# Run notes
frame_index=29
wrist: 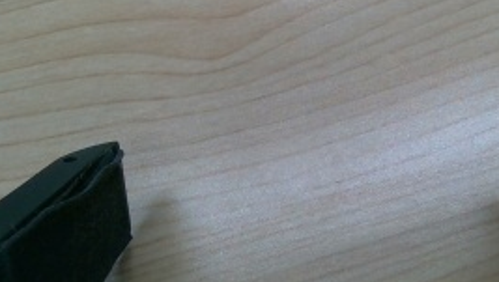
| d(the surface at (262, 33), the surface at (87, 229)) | 78 mm |
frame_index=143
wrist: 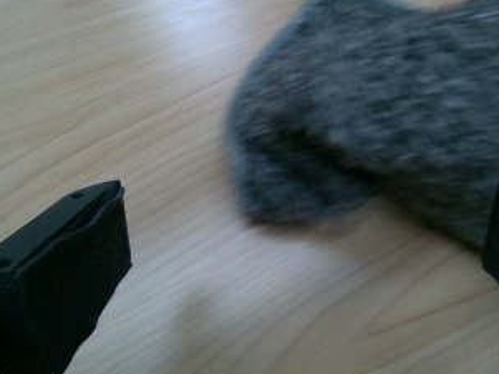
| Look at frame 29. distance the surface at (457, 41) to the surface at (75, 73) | 114 mm |
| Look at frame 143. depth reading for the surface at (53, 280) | 64 mm |
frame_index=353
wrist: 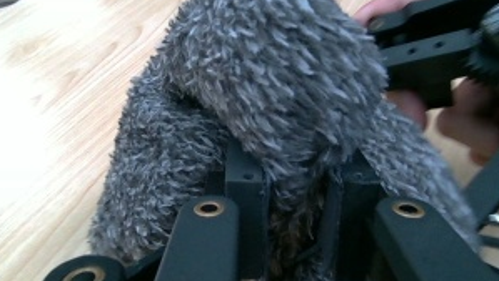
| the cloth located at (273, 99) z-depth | 86 mm |
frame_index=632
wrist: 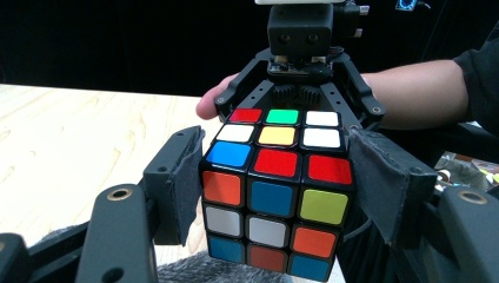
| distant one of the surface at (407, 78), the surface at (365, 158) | The surface at (407, 78) |
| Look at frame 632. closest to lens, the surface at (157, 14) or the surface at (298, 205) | The surface at (298, 205) |
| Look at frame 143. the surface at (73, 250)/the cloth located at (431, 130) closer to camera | The surface at (73, 250) |
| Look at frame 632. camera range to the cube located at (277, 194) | 108 mm |
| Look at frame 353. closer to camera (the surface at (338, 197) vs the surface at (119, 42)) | The surface at (338, 197) |
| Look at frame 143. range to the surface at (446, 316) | 115 mm |
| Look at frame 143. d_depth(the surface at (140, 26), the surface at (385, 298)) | 82 mm |
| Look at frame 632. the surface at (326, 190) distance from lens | 102 mm |
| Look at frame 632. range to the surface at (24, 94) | 458 mm |
